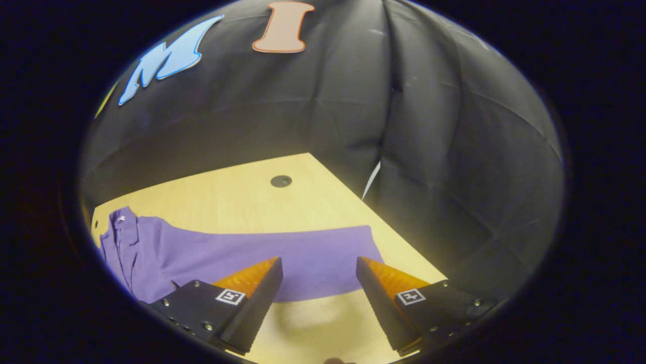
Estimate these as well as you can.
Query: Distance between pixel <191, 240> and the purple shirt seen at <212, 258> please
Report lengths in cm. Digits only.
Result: 6.4
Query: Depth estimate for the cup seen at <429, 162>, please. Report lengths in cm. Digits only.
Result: No cup visible.
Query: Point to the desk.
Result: <237, 197>
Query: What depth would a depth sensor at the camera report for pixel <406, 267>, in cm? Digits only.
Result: 18.6
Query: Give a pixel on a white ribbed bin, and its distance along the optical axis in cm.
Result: Can't see any white ribbed bin.
